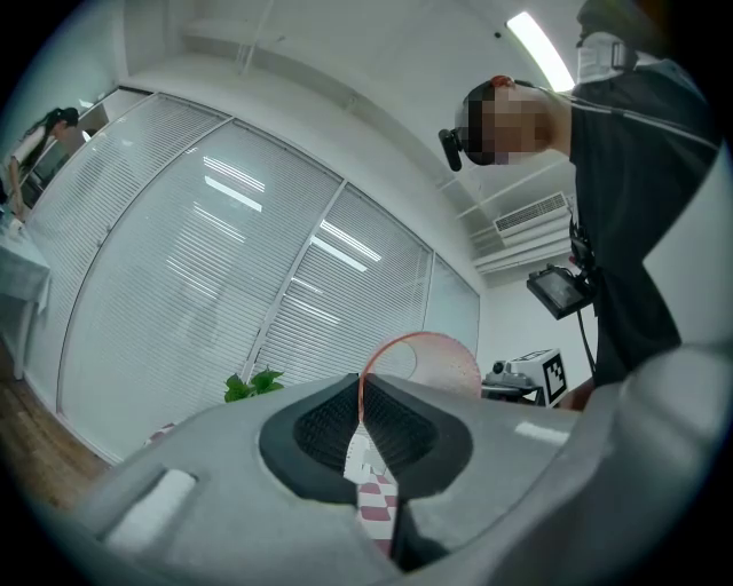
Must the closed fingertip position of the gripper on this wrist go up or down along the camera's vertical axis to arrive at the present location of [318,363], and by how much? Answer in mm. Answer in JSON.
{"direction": "down", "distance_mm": 349}

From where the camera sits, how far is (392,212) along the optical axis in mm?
1457

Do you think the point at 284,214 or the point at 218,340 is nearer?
the point at 218,340

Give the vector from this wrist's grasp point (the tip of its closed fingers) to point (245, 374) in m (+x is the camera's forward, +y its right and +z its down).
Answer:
(0.568, -0.573, 0.346)

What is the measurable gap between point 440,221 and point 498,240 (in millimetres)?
1145

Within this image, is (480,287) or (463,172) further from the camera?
(480,287)

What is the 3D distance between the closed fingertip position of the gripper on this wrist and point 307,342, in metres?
0.873

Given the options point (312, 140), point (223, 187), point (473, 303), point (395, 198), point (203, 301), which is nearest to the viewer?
point (203, 301)

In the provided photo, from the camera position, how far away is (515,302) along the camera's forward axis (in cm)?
187.3

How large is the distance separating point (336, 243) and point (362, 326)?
0.578 metres

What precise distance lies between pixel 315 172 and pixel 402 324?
135.1 centimetres

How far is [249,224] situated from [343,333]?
2.738ft

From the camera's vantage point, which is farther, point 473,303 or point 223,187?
point 473,303

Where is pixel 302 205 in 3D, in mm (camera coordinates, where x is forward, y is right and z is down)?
(1043, -412, -566)

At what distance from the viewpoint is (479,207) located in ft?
6.855

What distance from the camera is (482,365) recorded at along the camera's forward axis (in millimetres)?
1810

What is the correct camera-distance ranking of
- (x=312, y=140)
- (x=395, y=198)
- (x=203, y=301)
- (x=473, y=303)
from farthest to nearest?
(x=473, y=303)
(x=395, y=198)
(x=312, y=140)
(x=203, y=301)

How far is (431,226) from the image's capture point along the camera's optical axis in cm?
179.7

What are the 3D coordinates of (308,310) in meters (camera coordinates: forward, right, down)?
(0.931, -0.314, 0.112)

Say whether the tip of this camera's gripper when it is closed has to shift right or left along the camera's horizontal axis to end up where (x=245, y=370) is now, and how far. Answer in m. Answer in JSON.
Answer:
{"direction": "left", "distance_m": 0.575}

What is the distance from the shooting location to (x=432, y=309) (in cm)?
151.2

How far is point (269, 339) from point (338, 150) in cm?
162.2

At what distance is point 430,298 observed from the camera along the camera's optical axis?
1531 mm

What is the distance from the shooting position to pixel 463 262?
204.1 centimetres

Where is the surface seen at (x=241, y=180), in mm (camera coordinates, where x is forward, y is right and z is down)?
(832, -771, -689)

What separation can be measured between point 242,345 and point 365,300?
2.514 ft

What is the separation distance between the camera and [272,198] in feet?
3.058
